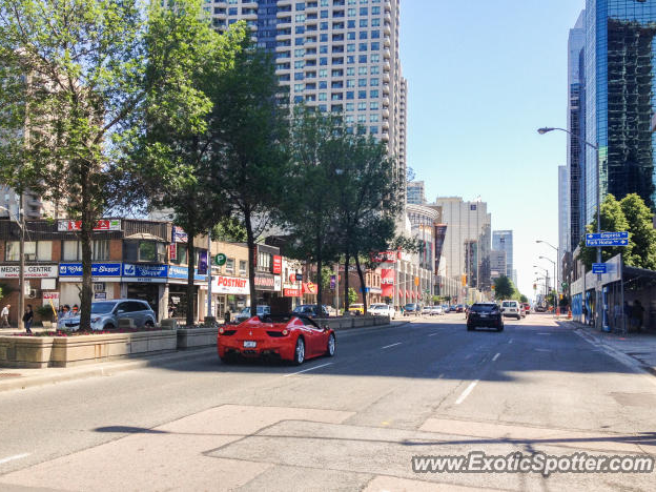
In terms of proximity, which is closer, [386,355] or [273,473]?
[273,473]

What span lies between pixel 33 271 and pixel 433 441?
156ft

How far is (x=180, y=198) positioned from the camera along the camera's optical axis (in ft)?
71.3

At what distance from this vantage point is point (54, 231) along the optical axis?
48.4m

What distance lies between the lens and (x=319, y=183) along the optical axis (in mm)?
31627

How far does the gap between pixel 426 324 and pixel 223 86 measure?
32.3 meters

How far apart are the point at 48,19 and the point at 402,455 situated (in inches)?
524

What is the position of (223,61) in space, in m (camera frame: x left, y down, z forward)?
(3.59, -6.32, 20.84)

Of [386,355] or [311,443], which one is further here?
[386,355]

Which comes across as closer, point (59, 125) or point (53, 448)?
point (53, 448)

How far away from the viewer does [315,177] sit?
3080 centimetres

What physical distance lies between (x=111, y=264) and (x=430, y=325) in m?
24.9

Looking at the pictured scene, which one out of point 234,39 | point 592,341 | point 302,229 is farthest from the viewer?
point 302,229

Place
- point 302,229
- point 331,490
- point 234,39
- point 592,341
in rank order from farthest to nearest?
point 302,229
point 592,341
point 234,39
point 331,490

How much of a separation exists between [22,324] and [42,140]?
3165 centimetres

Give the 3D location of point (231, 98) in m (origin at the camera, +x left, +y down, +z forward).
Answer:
(3.60, -5.53, 22.75)

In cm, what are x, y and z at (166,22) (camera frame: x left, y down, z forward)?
(427, -590, 1608)

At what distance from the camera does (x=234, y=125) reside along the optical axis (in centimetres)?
2279

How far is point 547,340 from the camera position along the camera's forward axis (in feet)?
94.8

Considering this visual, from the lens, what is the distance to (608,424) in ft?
28.9

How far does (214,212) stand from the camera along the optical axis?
2467 cm

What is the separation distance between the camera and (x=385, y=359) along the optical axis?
17494 millimetres

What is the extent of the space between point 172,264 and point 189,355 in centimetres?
3290
